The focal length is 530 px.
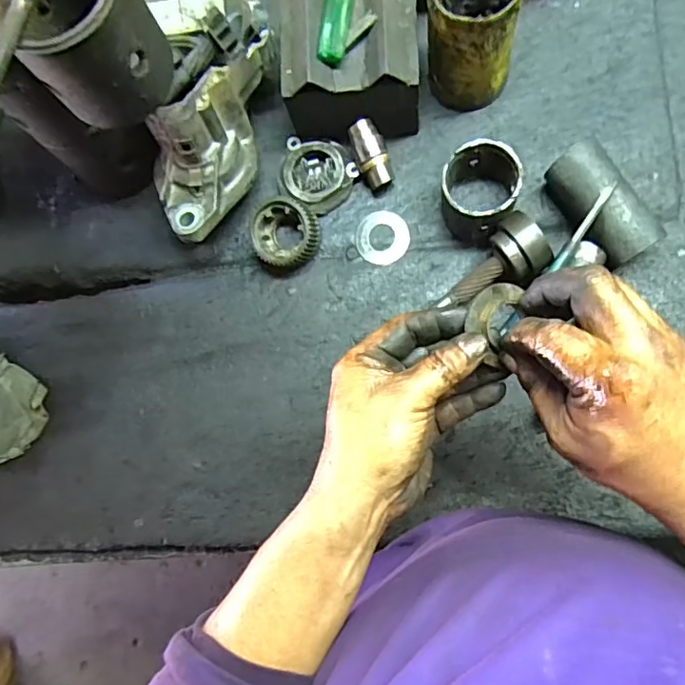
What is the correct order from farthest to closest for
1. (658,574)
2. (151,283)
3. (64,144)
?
(151,283)
(64,144)
(658,574)

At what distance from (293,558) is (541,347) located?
0.180 meters

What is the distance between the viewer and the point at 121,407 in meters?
0.562

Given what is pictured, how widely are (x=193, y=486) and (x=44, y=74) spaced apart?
1.165ft

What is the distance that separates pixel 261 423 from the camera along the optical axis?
0.530 meters

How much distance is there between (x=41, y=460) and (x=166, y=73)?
0.405 meters

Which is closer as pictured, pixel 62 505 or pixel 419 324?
pixel 419 324

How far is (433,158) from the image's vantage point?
0.549 metres

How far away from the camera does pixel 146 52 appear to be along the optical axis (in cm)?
39.2

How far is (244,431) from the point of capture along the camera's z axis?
20.96 inches

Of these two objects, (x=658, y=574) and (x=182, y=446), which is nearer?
(x=658, y=574)

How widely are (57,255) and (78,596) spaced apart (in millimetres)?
1148

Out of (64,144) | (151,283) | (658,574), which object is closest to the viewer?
(658,574)

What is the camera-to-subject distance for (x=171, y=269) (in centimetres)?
57.1

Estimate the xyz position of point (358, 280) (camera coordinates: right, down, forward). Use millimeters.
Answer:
(16, -56, 537)

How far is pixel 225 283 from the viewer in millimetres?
560

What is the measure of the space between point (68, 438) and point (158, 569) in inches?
37.74

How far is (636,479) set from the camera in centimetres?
26.2

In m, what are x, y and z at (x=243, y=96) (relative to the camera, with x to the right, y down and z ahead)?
(-0.089, -0.216, 0.520)

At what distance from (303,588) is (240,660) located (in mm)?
54

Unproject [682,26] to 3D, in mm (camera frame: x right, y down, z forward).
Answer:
(327, -296, 543)

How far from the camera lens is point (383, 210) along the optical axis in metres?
0.543
